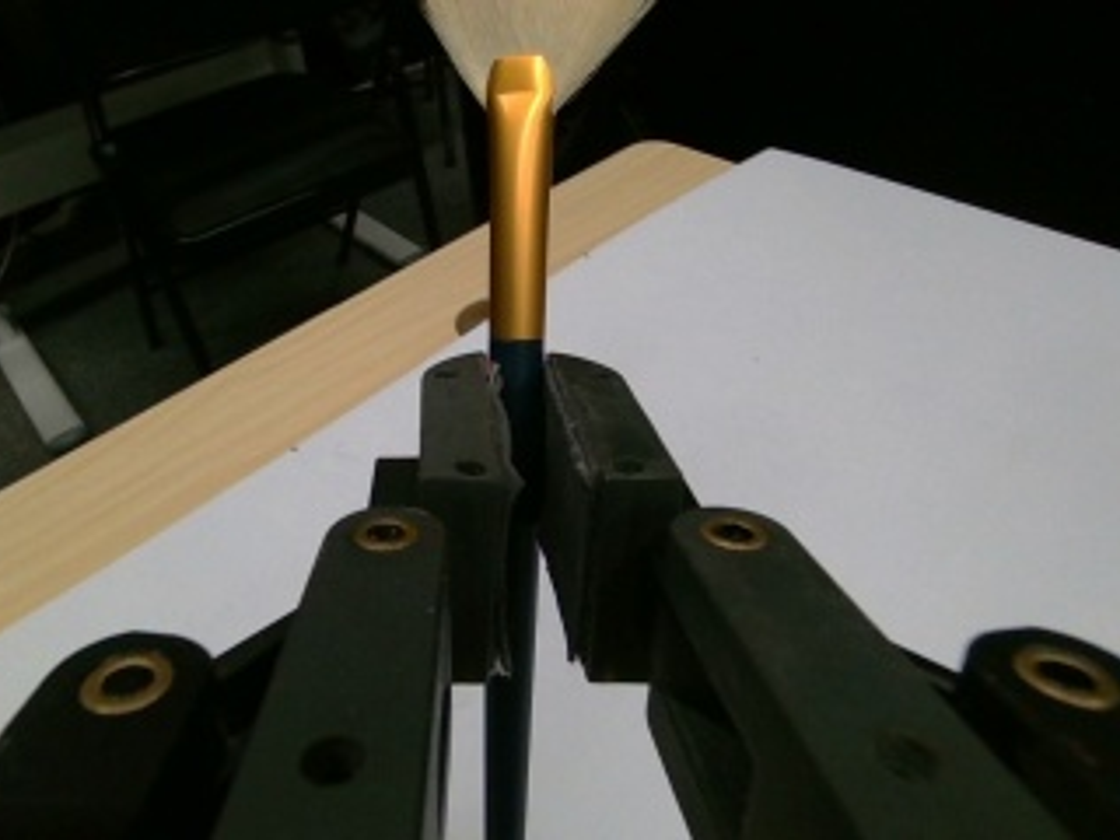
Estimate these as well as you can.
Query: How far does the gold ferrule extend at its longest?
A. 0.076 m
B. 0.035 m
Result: B.
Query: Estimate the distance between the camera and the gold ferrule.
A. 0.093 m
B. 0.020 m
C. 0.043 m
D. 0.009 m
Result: A.
